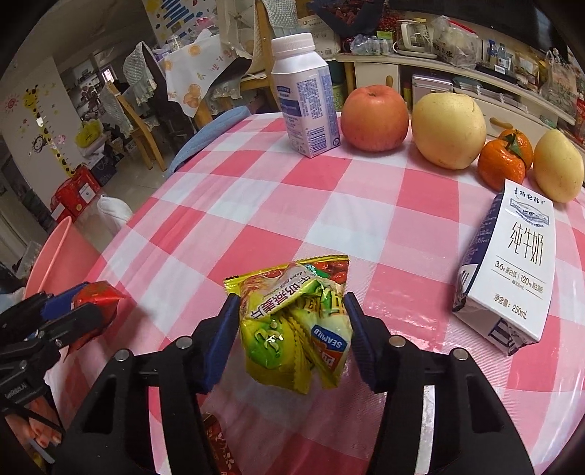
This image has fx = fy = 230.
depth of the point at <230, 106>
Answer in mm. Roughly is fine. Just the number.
1230

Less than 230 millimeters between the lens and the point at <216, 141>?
No

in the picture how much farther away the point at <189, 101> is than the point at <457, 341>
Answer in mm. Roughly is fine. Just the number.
892

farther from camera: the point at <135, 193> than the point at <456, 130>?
Yes

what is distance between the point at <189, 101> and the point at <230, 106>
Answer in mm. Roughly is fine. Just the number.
311

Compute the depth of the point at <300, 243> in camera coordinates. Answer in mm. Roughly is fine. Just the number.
163

